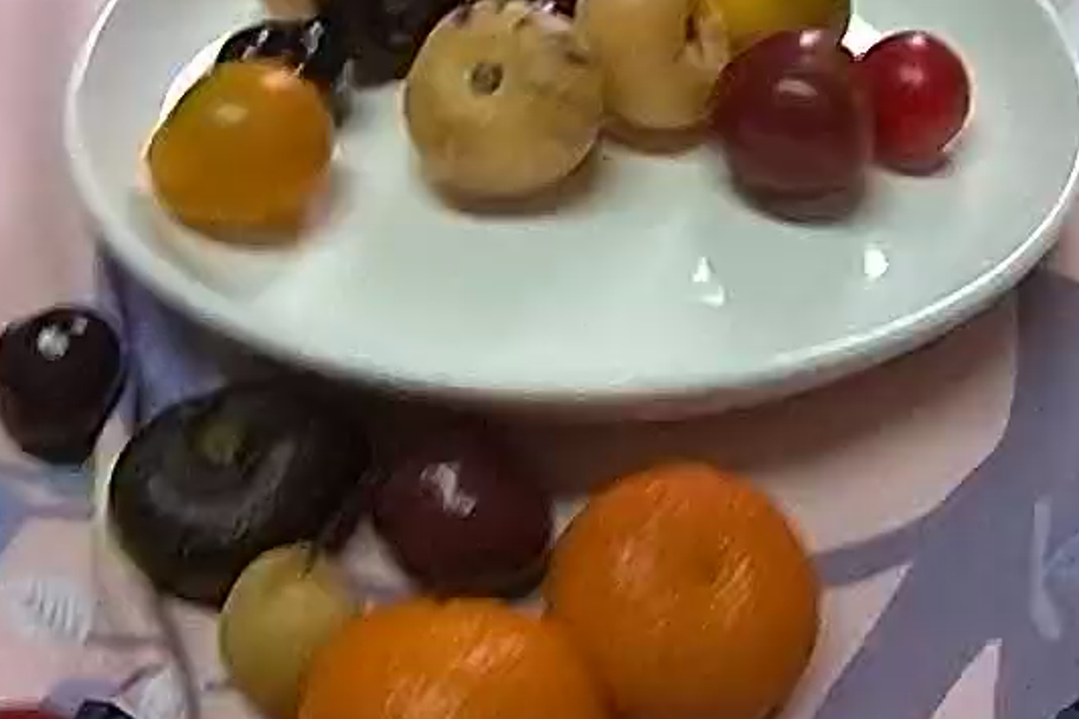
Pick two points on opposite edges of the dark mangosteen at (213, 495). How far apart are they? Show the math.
Actual size ≈ 5.1 cm
Edges: (118, 542), (363, 422)
Size in pixels = √((363 − 118)² + (542 − 422)²) = 273 px
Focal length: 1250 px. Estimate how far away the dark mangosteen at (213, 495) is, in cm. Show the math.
Depth = focal length × actual size ÷ size in pixels = 1250 × 5.1 ÷ 273 = 23.4 cm
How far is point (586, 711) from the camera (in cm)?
17.5
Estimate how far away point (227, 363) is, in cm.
26.1
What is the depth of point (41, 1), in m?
0.372
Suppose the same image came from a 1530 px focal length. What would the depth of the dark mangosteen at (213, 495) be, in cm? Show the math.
Depth = focal length × actual size ÷ size in pixels = 1530 × 5.1 ÷ 273 = 28.6 cm
